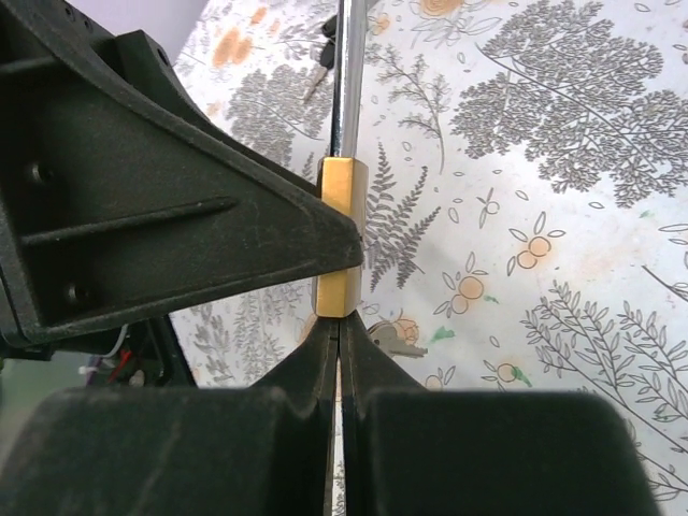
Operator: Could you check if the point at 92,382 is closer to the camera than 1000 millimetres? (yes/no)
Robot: Yes.
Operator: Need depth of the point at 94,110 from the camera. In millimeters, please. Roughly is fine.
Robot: Depth: 102 millimetres.
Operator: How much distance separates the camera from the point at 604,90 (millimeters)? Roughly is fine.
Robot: About 190 millimetres.
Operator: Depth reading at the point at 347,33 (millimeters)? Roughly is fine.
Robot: The depth is 114 millimetres.
